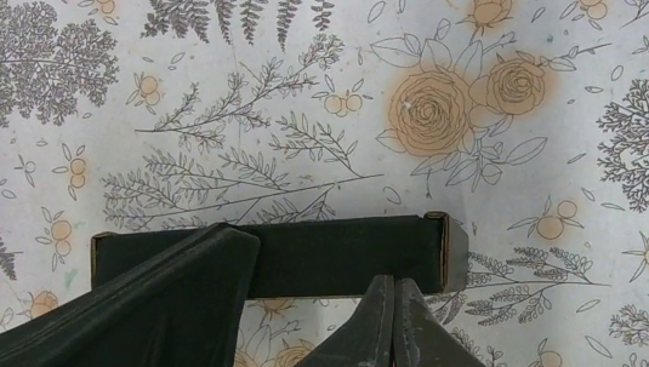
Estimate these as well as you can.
(1) Give me the range from the camera to the spot at (488, 355). Reply in plain English.
Solution: 22.7 centimeters, roughly.
(2) Less than 50 centimeters from the camera: is that where the spot at (28, 204) is?
Solution: Yes.
(3) Judging by depth only, is the spot at (294, 21) nearer to the viewer than the spot at (496, 263)?
Solution: No.
(4) Camera-to-spot at (557, 121) range? Reply in plain English.
Solution: It's about 22.8 centimeters away.
(5) For the spot at (371, 292) and the spot at (46, 171), whose distance to the camera is larger? Reply in plain English.
Solution: The spot at (46, 171) is deeper.
(6) Distance, the spot at (46, 171) to the spot at (557, 121)? Reply in plain English.
Solution: 27.4 centimeters or so.
